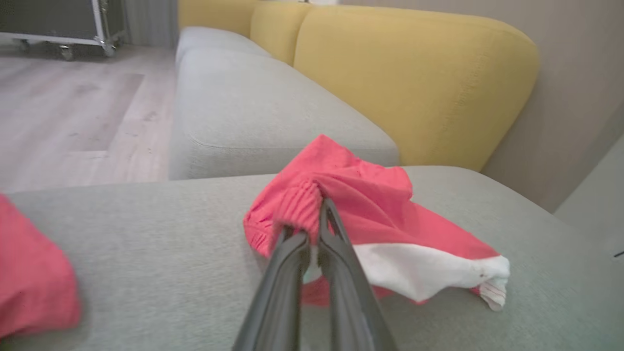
Question: The point at (498,315) or the point at (426,58): which one is farther away from the camera?
Answer: The point at (426,58)

Question: Which of the point at (552,75) and the point at (164,151) is at the greater distance from the camera?
Answer: The point at (164,151)

Question: what is distance of the point at (576,267) to the camera
Answer: Approximately 28.9 cm

Question: What's the camera depth reading for the point at (125,198)?
Answer: Approximately 24.1 cm

Question: Calculate the distance from the point at (496,16) to the point at (498,315).
Answer: Approximately 95.5 cm

Question: Report the depth value at the point at (496,16).
Answer: Approximately 75.9 cm

Question: So how far is the point at (125,198) from the point at (552,75)?
Answer: Approximately 99.3 cm

Question: What's the 3D distance the point at (426,58) to the point at (576,267)?
Answer: Approximately 56.4 cm

